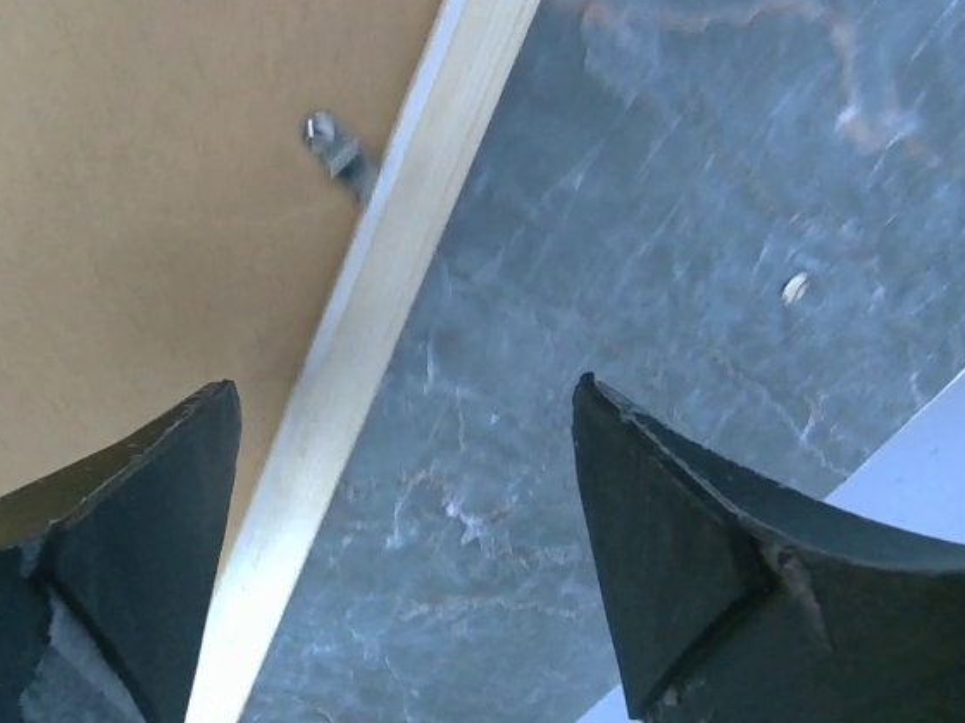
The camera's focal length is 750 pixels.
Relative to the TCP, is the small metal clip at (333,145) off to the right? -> No
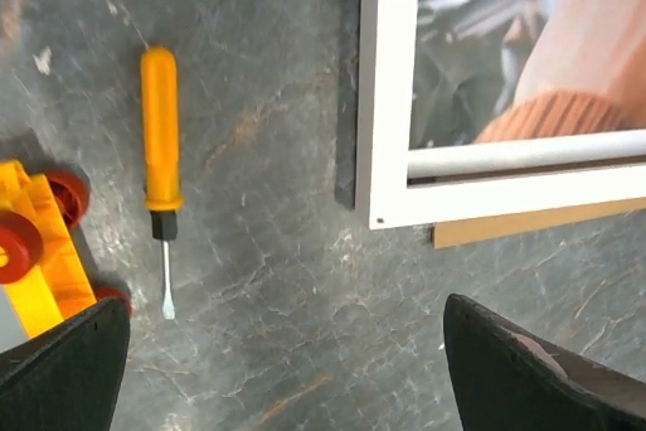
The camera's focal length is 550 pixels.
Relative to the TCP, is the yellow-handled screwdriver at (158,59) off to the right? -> No
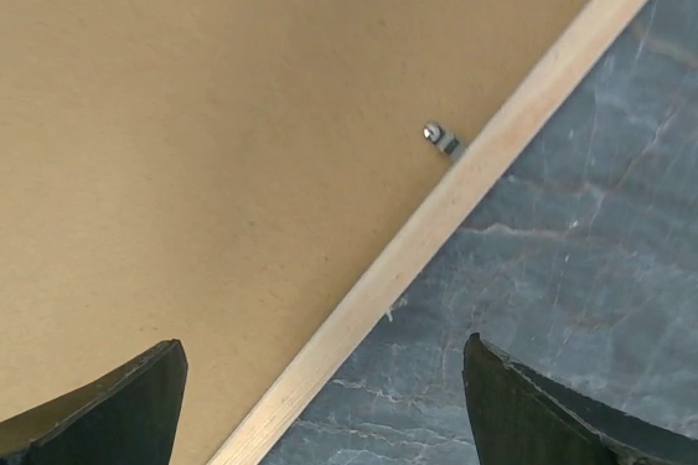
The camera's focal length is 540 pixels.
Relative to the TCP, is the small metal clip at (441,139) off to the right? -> Yes
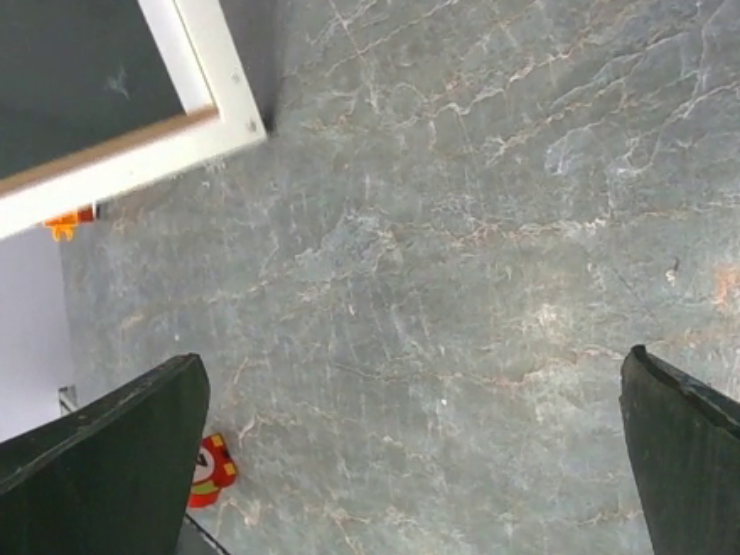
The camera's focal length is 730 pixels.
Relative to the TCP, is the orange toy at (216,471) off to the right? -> No
